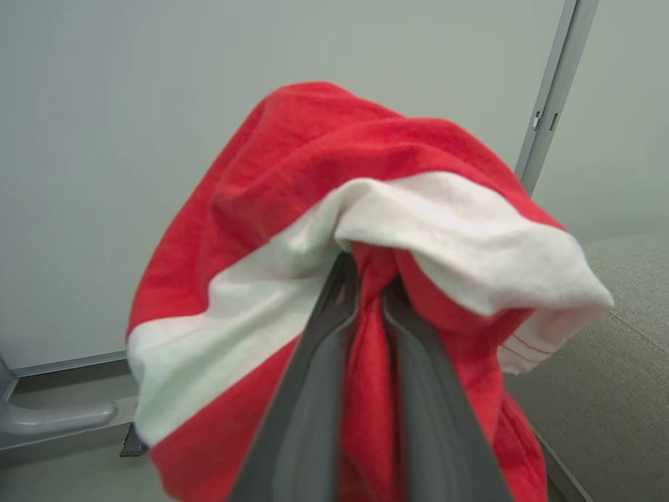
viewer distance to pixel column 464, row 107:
59 cm
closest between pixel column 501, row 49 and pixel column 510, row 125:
pixel column 501, row 49
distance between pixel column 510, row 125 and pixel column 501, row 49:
14 cm
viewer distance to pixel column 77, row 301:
56 cm
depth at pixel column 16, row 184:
45 cm
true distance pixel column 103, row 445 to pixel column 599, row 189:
115 cm
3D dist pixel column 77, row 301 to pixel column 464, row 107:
71 cm
